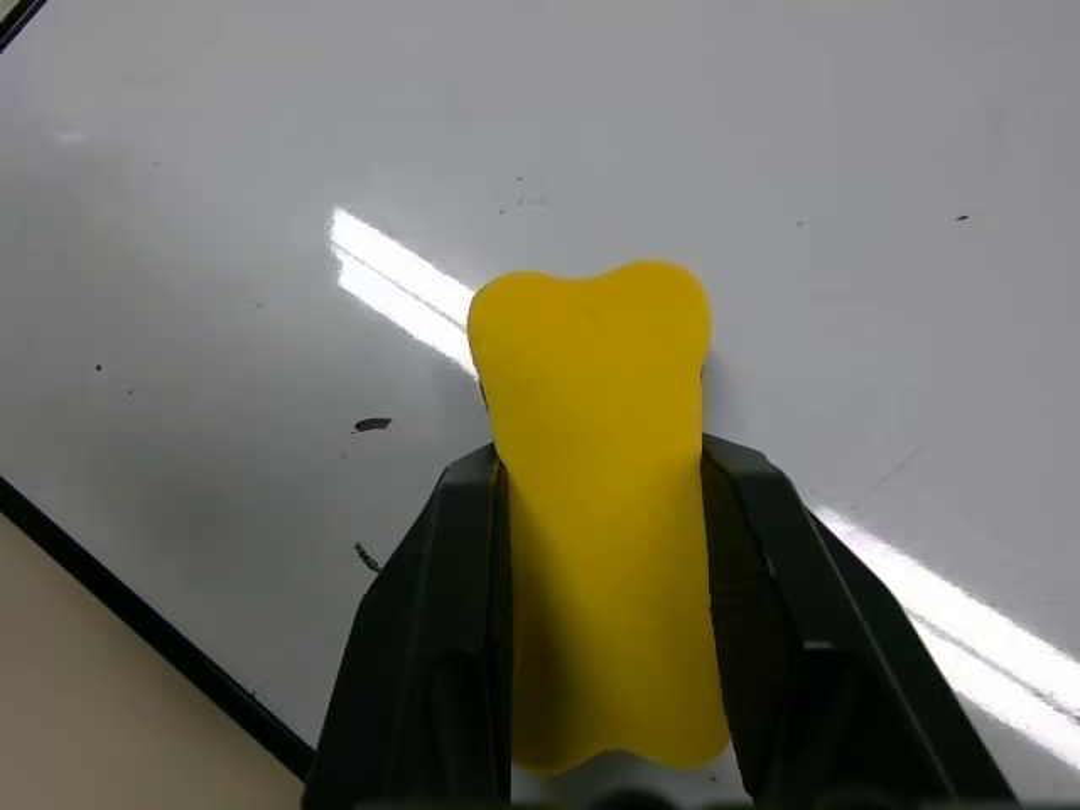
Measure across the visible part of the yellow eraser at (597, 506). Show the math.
Actual span ≈ 6.4 cm
Endpoints: (586, 278), (609, 750)
Apparent span = √((609 - 586)² + (750 - 278)²) = 473 px
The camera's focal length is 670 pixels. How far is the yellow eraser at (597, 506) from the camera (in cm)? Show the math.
Depth = focal length × actual span / apparent span = 670 × 6.4 / 473 = 9.1 cm
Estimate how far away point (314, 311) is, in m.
0.121
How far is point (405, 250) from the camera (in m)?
0.122
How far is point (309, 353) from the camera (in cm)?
11.9
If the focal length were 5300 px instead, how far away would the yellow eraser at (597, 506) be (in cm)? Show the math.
Depth = focal length × actual span / apparent span = 5300 × 6.4 / 473 = 71.7 cm
